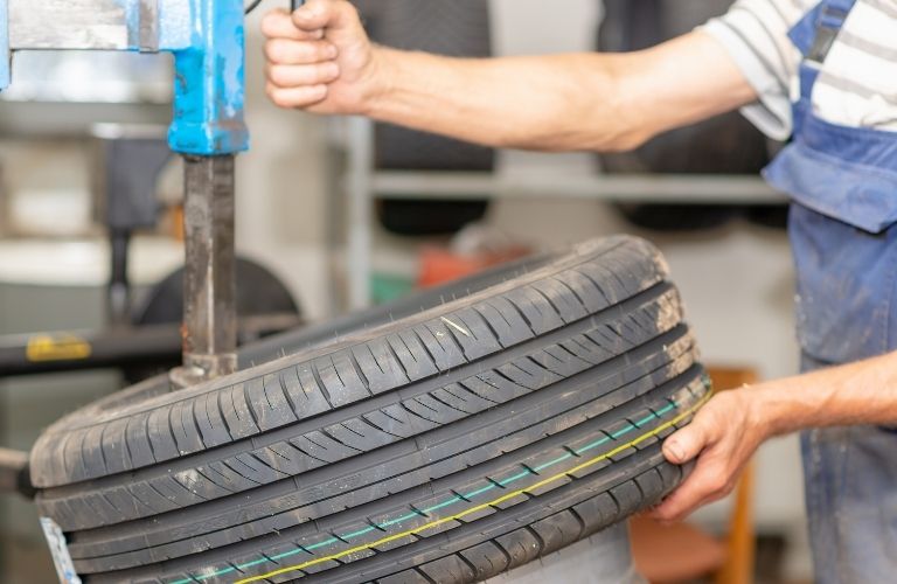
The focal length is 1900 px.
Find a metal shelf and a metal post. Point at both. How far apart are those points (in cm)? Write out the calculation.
Metal shelf: at (515, 188), depth ≈ 316.5 cm
Metal post: at (208, 272), depth ≈ 176.4 cm
Offset in the image plane ≈ 36.9 cm
Depth offset = 316.5 - 176.4 = 140.1 cm
Straight-line distance = √(offset in the image plane² + depth offset²) = √(36.9² + 140.1²) = 144.9 cm
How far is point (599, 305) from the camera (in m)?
1.678
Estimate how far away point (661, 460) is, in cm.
170.2
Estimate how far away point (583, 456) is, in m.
1.647
